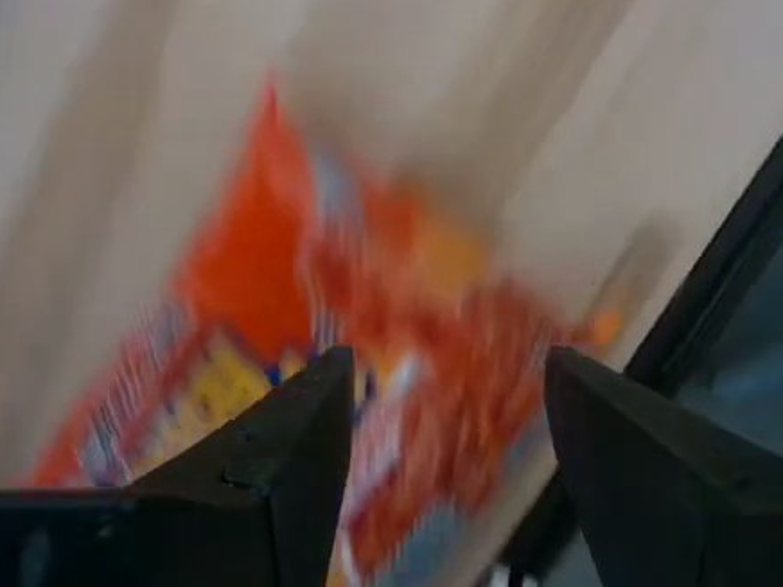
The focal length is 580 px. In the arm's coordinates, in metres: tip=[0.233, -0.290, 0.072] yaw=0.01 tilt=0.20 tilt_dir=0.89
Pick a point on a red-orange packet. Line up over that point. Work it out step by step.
Red-orange packet: pixel (448, 363)
Going straight down, the gripper lands at: (414, 305)
Gap right in the picture ≈ 0.009 m
Gap up in the picture ≈ -0.016 m
Picture right, in the arm's axes = (cos(yaw), sin(yaw)) = (cos(0.01), sin(0.01)) = (1.000, 0.010)
Picture up, in the arm's axes = (-sin(yaw), cos(yaw)) = (-0.010, 1.000)
Move = gap right × picture right + gap up × picture up = 0.009 × (1.000, 0.010) + (-0.016) × (-0.010, 1.000) = (0.009, -0.016) m
Goal = tip + move = (0.233, -0.290) + (0.009, -0.016) = (0.242, -0.306) m
Distance to move = √(0.009² + (-0.016)²) = 0.018 m
Lined up already (within 0.02 m)? 0.018 < 0.02, so yes
